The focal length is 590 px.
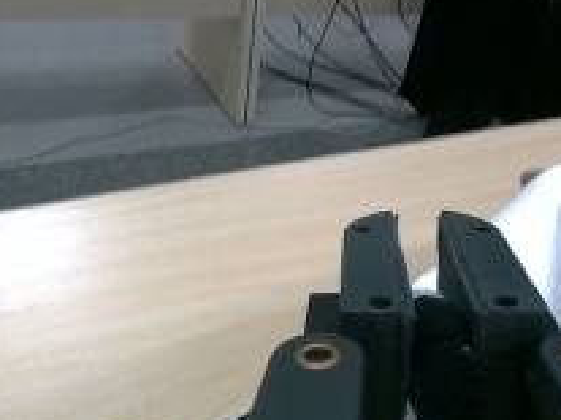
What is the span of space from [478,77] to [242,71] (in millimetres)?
656

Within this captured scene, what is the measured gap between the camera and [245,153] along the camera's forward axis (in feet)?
5.576

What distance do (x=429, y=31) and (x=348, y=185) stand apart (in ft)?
4.534

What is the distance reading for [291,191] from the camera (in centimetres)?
38.0

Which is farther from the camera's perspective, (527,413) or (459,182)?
(459,182)

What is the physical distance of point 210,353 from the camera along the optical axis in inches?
10.73

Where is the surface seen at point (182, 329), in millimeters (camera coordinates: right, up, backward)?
(-44, -56, -282)

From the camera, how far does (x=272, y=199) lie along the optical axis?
0.371 m

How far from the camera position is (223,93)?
1.851m

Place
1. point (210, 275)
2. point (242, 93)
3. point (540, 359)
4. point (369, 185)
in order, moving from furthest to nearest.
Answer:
point (242, 93) → point (369, 185) → point (210, 275) → point (540, 359)

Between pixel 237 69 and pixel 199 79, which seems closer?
pixel 237 69

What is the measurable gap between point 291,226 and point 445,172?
0.137m

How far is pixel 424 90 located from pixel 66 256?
5.181 ft

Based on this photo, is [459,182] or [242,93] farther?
[242,93]

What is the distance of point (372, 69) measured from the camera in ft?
7.455

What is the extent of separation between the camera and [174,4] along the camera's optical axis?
4.835 ft

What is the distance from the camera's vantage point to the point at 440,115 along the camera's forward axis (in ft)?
5.339

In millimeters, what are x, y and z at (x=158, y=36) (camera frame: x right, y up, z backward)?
(-431, 629, -2219)

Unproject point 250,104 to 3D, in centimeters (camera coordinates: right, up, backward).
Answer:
(-8.2, 31.4, -178.2)

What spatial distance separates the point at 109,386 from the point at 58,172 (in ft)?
4.487

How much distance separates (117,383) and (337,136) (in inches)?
64.03

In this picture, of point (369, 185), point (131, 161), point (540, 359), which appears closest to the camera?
point (540, 359)

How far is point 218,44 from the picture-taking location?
5.886 ft
